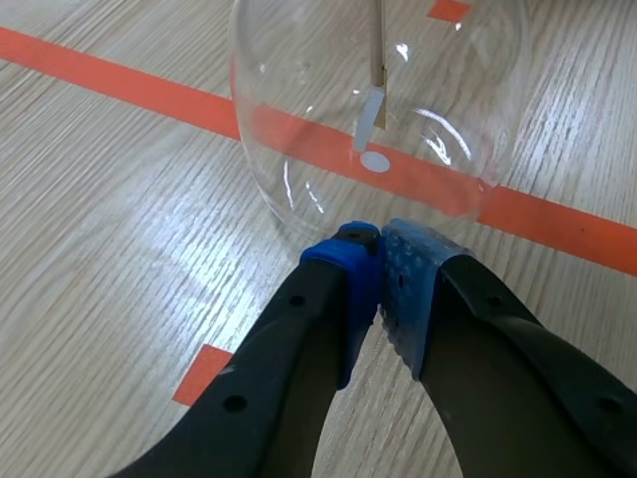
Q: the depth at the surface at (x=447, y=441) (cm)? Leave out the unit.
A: 15.3
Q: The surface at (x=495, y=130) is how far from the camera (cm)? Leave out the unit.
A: 21.7
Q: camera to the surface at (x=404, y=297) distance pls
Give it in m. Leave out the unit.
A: 0.128
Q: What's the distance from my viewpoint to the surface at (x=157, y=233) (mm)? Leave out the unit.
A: 203
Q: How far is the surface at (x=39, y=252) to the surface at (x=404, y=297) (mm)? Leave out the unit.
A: 149
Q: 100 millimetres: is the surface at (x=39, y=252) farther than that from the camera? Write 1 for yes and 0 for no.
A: 1
